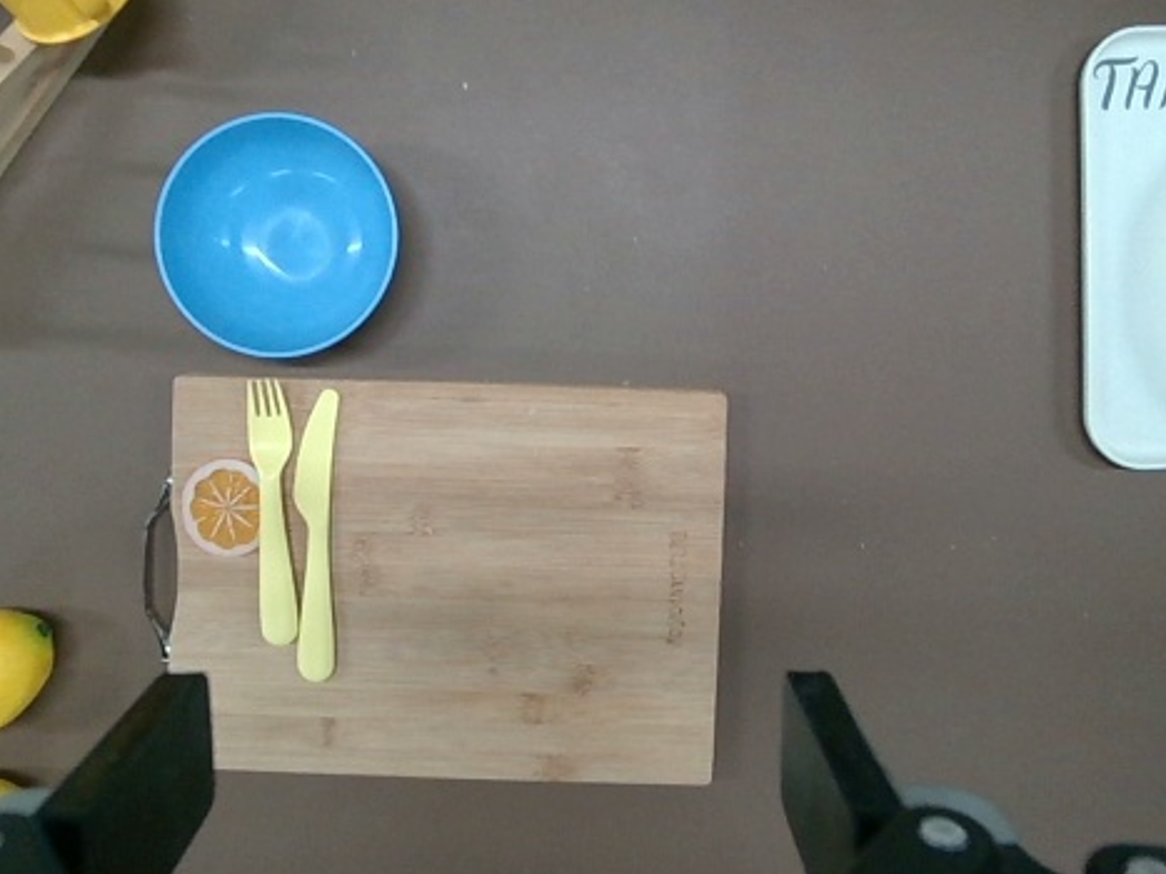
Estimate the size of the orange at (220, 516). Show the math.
Physical span ≈ 5.7 cm
Edges: (220, 460), (220, 555)
Span in the image = 555 - 460 = 95 px
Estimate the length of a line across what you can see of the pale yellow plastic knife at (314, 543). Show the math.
Physical span ≈ 16.6 cm
Edges: (313, 680), (316, 403)
Span in the image = √((316 - 313)² + (680 - 403)²) = 277 px
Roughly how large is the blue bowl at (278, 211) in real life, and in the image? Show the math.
Physical span ≈ 13.6 cm
Edges: (277, 113), (277, 355)
Span in the image = 355 - 113 = 242 px
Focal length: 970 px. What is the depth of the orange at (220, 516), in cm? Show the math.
Distance from the camera = focal length × physical span / span in the image = 970 × 5.7 / 95 = 58.2 cm
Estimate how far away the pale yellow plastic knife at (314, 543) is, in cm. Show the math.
Distance from the camera = focal length × physical span / span in the image = 970 × 16.6 / 277 = 58.1 cm
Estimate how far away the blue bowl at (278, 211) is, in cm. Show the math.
Distance from the camera = focal length × physical span / span in the image = 970 × 13.6 / 242 = 54.5 cm
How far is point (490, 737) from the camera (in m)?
0.58
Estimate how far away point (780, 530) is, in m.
0.59
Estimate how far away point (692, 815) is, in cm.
59.4
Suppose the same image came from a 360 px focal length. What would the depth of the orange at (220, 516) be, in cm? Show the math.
Distance from the camera = focal length × physical span / span in the image = 360 × 5.7 / 95 = 21.6 cm
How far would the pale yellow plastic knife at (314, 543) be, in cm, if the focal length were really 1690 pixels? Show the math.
Distance from the camera = focal length × physical span / span in the image = 1690 × 16.6 / 277 = 101.3 cm
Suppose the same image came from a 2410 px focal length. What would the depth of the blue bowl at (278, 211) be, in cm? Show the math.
Distance from the camera = focal length × physical span / span in the image = 2410 × 13.6 / 242 = 135.4 cm
